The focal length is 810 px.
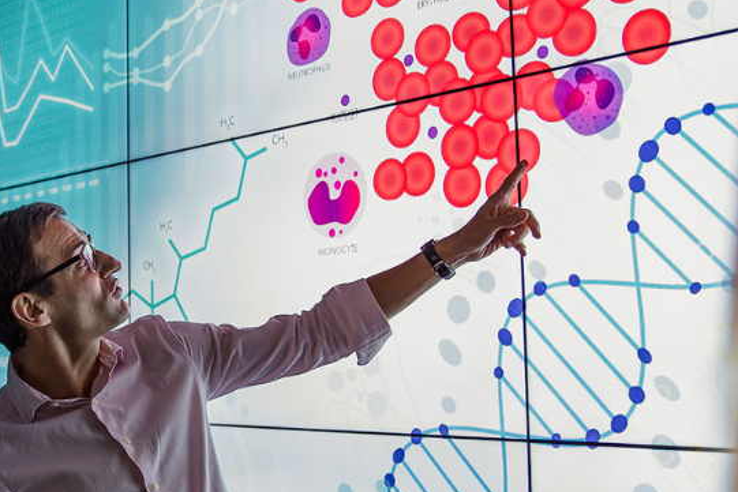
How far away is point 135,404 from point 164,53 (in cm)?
131

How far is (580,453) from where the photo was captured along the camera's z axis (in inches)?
65.4

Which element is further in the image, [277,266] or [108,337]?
[277,266]

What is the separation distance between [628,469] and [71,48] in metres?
2.29

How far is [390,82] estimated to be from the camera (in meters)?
2.02

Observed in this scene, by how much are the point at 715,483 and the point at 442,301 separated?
699mm

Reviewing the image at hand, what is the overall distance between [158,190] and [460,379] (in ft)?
3.93

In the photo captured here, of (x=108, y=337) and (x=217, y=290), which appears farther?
(x=217, y=290)

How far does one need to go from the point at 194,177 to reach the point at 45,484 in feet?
3.67

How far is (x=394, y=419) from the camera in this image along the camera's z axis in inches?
77.6

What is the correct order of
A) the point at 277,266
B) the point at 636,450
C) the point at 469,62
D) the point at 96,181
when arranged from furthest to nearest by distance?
the point at 96,181 → the point at 277,266 → the point at 469,62 → the point at 636,450

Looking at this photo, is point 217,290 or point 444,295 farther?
point 217,290

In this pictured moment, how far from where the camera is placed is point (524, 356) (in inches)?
69.1

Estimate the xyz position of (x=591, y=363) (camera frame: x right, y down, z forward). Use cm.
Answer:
(46, 24, 165)

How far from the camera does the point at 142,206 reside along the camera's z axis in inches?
102

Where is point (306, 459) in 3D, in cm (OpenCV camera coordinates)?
(-17, 57, 215)

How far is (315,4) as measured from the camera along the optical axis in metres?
2.18

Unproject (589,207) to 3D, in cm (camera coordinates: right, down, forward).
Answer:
(46, -8, 167)

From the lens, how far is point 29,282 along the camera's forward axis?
1692mm

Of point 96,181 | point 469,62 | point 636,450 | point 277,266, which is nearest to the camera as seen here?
point 636,450

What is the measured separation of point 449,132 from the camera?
75.0 inches

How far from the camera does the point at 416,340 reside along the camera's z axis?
6.34 feet

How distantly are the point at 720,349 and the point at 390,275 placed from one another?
127 cm
